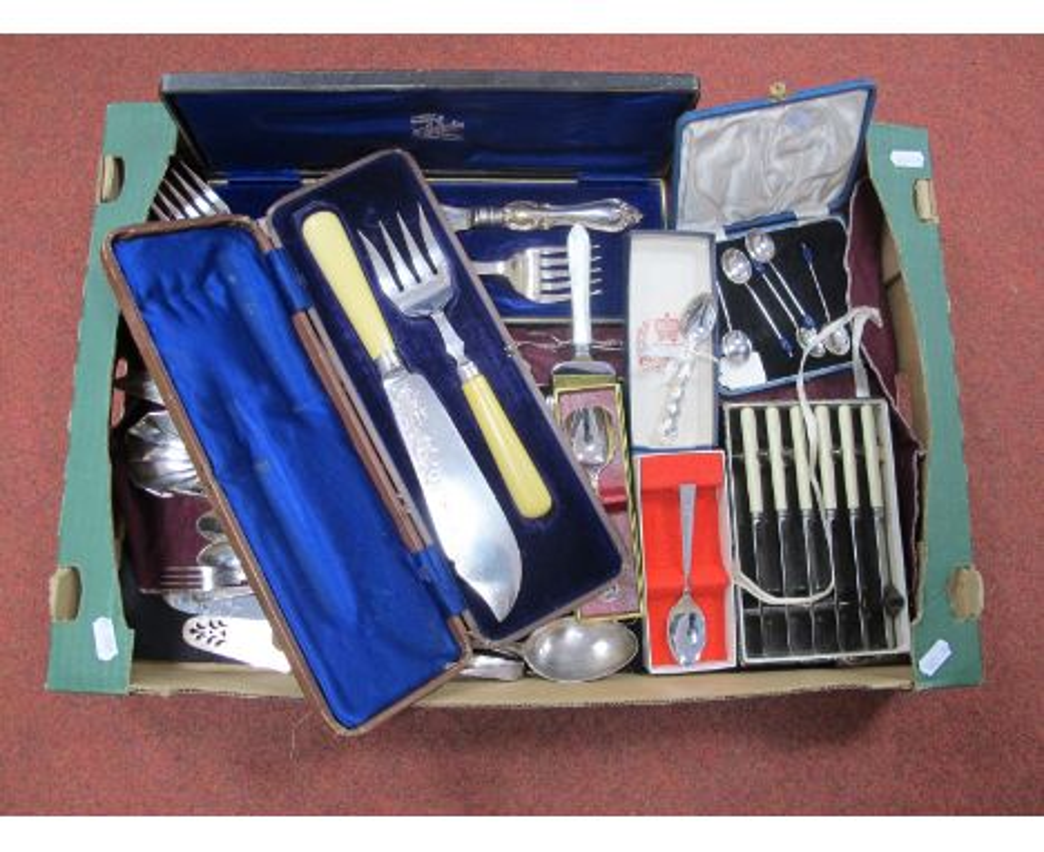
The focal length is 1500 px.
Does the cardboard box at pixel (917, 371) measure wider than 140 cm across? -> no
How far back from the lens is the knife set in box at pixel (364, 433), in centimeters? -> 99.9
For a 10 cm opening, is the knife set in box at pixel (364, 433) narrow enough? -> no
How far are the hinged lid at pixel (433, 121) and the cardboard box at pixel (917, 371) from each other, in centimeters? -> 37.6
